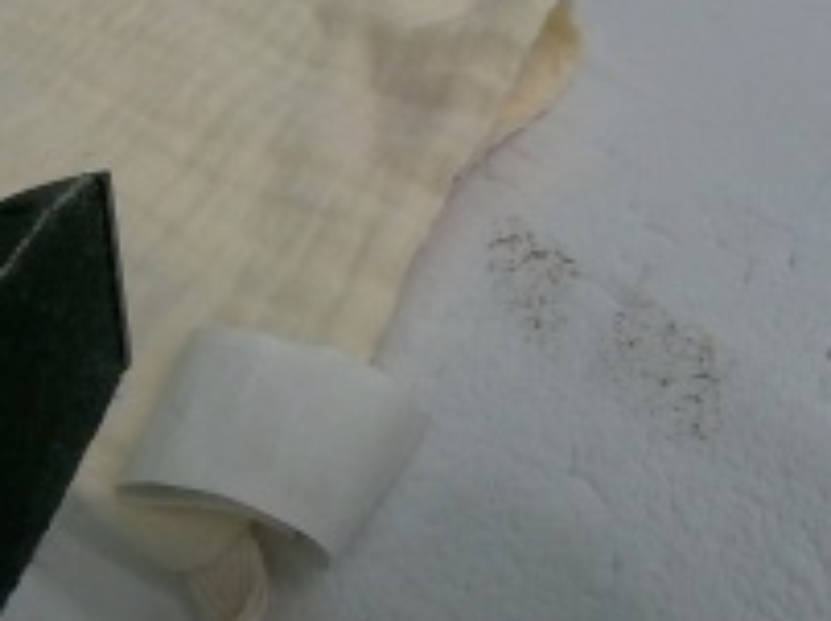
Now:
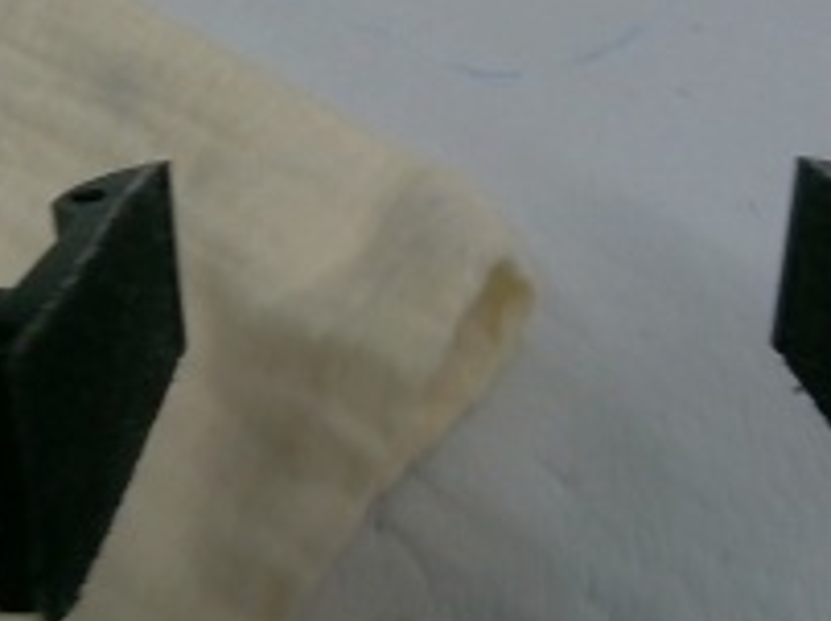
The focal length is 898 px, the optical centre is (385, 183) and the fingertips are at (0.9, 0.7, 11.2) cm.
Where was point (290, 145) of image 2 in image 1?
out of view
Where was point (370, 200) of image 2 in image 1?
out of view
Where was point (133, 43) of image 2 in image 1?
out of view
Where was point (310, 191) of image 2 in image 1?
out of view
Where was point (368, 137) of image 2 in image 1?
out of view
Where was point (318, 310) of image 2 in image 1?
[451, 25]
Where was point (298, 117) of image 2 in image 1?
out of view
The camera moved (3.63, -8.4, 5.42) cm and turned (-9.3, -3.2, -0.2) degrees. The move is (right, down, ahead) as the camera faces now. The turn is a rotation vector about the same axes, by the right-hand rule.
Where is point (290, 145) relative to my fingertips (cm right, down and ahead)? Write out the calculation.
Match in image 1: out of view, so can't triangulate
Depth by eye ≈ 13.0 cm
Right of the camera = (x - centre x) × depth / focal length = (290 - 385) × 13.0 / 898 = -1.4 cm
Down from the camera = (y - centre y) × depth / focal length = (145 - 183) × 13.0 / 898 = -0.6 cm
From the fingertips = (right, down, depth) - fingertips = (-1.4, -0.6, 13.0) - (0.9, 0.7, 11.2) = (-2.3, -1.3, 1.8) cm
If I closed now, would that point be between the fingertips? no
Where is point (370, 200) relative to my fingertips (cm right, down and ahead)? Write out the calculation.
Match in image 1: out of view, so can't triangulate
Depth by eye ≈ 11.9 cm
Right of the camera = (x - centre x) × depth / focal length = (370 - 385) × 11.9 / 898 = -0.2 cm
Down from the camera = (y - centre y) × depth / focal length = (200 - 183) × 11.9 / 898 = 0.2 cm
From the fingertips = (right, down, depth) - fingertips = (-0.2, 0.2, 11.9) - (0.9, 0.7, 11.2) = (-1.1, -0.5, 0.7) cm
If I closed now, would that point be between the fingertips? maybe
